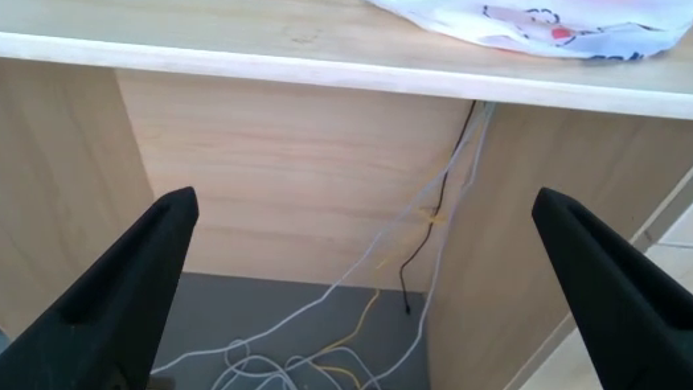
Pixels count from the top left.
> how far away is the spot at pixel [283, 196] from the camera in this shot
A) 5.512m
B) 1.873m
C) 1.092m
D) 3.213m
C) 1.092m
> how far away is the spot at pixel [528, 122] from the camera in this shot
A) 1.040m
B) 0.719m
B) 0.719m
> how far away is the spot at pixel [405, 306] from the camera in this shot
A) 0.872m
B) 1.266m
B) 1.266m
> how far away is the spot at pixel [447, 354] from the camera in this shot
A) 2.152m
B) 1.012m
B) 1.012m
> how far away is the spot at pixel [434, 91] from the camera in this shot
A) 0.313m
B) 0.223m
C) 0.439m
A) 0.313m
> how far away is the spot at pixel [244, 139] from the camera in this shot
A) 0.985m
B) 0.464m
A) 0.985m
